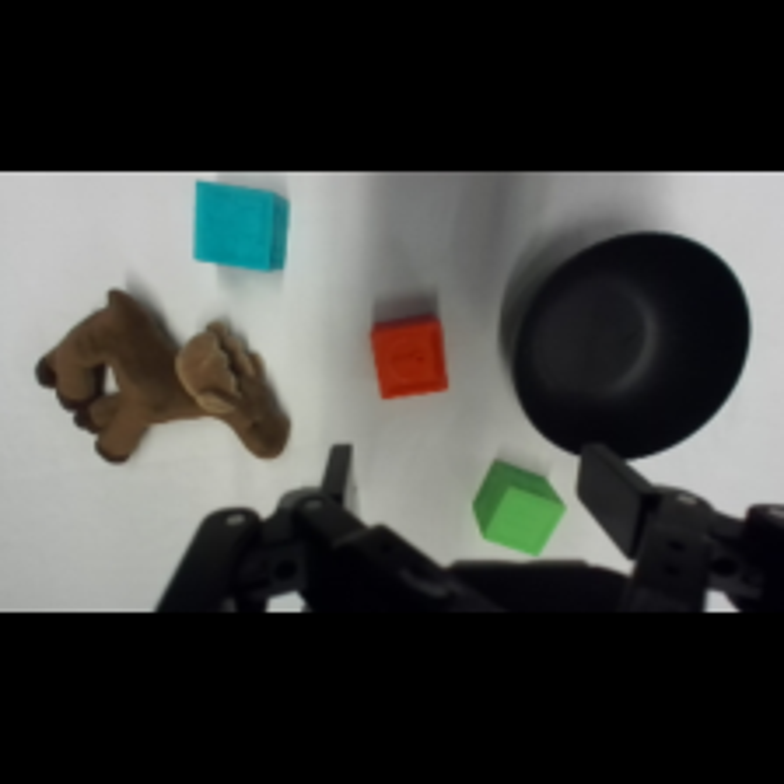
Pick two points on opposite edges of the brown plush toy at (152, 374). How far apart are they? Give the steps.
Actual span: about 20.3 cm
Edges: (40, 378), (264, 372)
Span in the image = sqrt((264 - 40)^2 + (378 - 372)^2) = 224 px
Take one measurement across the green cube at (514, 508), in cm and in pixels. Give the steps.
Actual span: about 7.5 cm
Edges: (478, 490), (553, 527)
Span in the image = sqrt((553 - 478)^2 + (527 - 490)^2) = 84 px
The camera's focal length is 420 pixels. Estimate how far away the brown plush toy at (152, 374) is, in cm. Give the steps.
Depth = focal length * actual span / span in the image = 420 * 20.3 / 224 = 38.1 cm
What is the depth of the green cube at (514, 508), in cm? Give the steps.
Depth = focal length * actual span / span in the image = 420 * 7.5 / 84 = 37.5 cm
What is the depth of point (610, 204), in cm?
35.2
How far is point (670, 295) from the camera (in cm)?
35.7
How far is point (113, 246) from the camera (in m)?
0.366
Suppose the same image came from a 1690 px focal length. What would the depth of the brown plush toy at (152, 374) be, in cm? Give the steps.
Depth = focal length * actual span / span in the image = 1690 * 20.3 / 224 = 153.2 cm
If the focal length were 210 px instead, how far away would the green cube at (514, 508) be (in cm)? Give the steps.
Depth = focal length * actual span / span in the image = 210 * 7.5 / 84 = 18.8 cm
